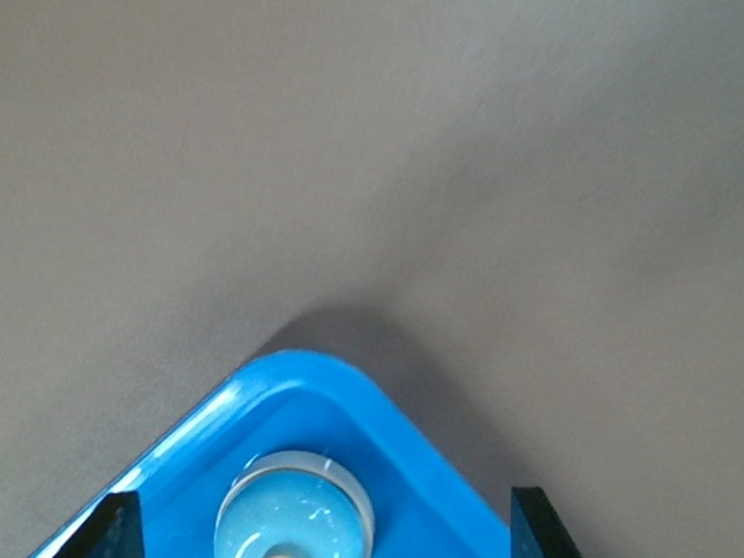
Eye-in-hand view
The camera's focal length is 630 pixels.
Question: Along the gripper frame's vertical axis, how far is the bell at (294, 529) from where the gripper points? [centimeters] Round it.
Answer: The gripper should go 4 centimeters down.

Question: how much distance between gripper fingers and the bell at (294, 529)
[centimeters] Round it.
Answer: The bell at (294, 529) is 8 centimeters away.

